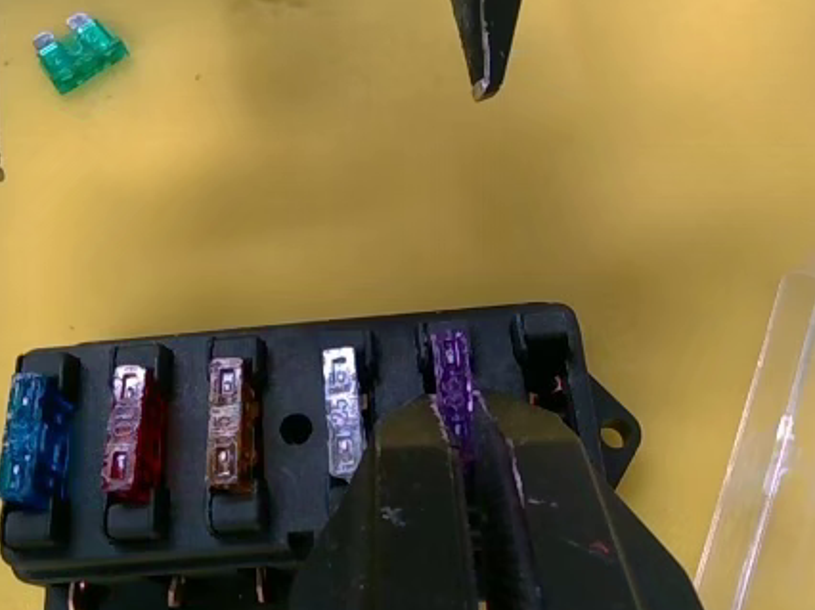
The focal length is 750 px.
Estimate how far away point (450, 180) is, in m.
0.151
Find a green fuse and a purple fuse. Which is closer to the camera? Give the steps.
Green fuse: at (81, 52), depth ≈ 16.3 cm
Purple fuse: at (448, 362), depth ≈ 10.7 cm
Depths: 10.7 < 16.3
Closer to the camera: purple fuse
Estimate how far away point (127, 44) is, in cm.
16.5
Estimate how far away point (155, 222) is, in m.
0.150
